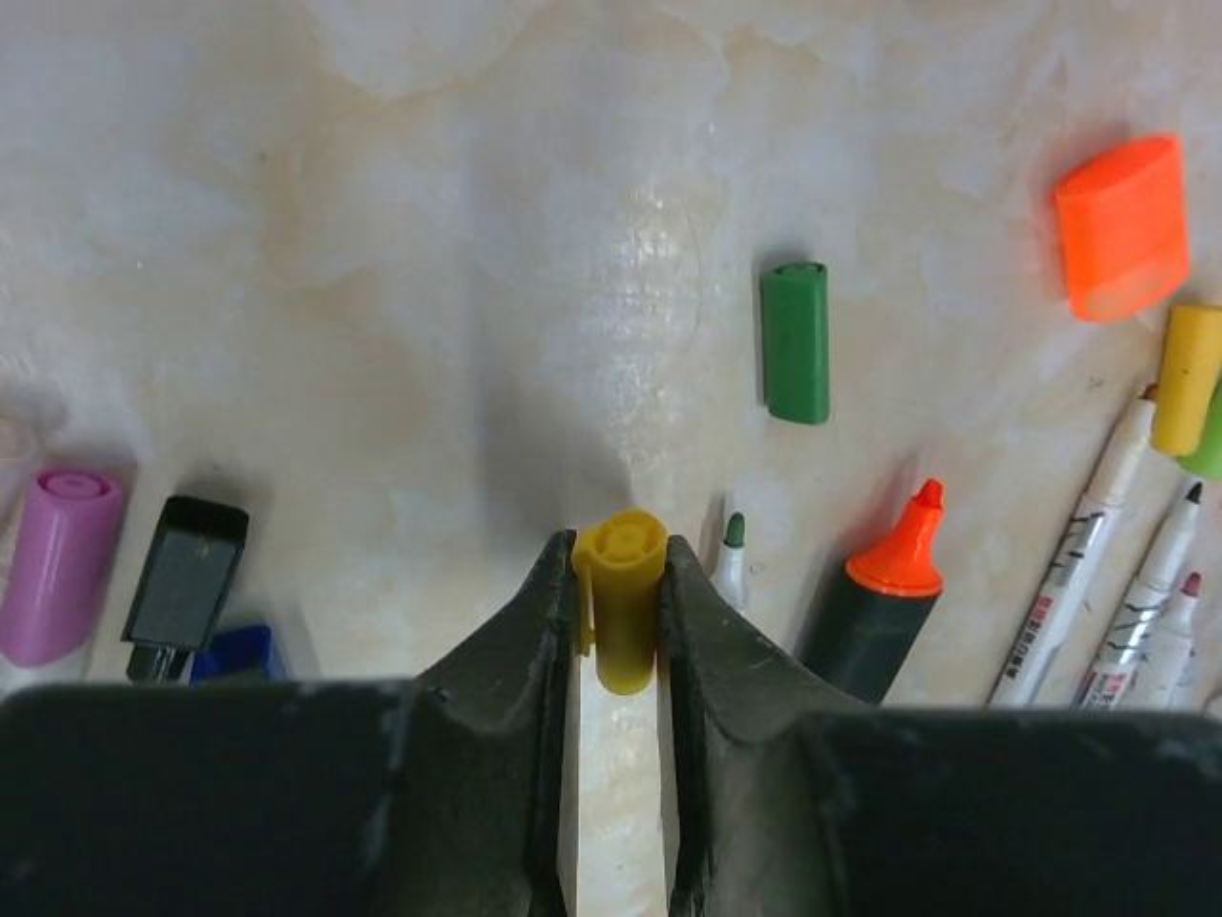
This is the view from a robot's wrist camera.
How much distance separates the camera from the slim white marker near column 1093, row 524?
~20.1 centimetres

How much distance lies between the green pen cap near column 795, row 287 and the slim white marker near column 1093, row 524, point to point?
~12.6 centimetres

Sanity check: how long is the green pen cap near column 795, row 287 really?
~3.1 centimetres

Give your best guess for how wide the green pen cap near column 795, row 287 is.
~1.2 centimetres

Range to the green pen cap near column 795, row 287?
~13.8 centimetres

